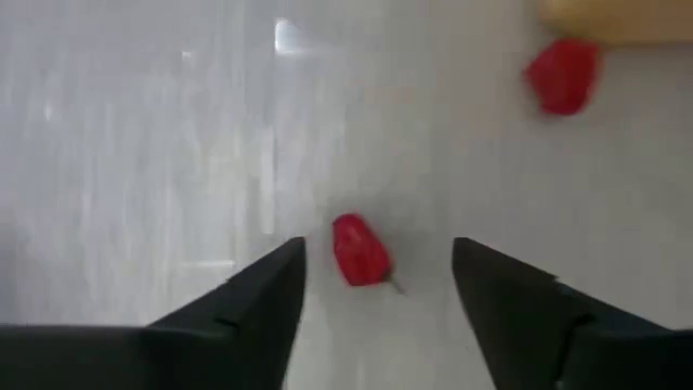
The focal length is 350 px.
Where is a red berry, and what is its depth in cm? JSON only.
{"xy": [360, 249], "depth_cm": 16.2}
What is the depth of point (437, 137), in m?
0.182
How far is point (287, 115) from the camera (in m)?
0.184
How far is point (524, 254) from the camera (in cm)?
17.8
